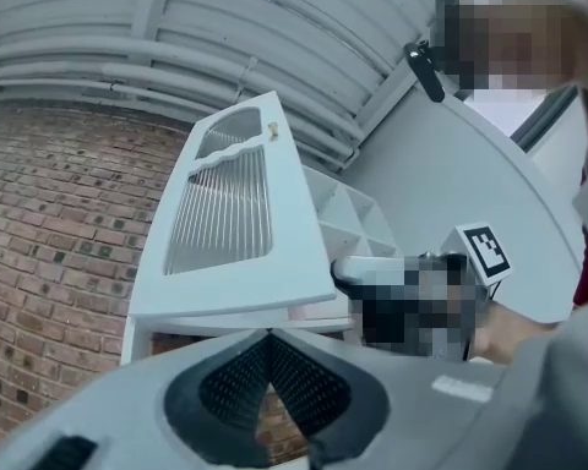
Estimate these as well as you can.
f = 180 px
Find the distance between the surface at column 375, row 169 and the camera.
That's 1484 mm.
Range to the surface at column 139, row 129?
Looks like 776 mm.
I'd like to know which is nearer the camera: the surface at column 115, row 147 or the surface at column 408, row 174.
the surface at column 115, row 147
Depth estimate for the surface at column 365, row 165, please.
Around 1580 mm.
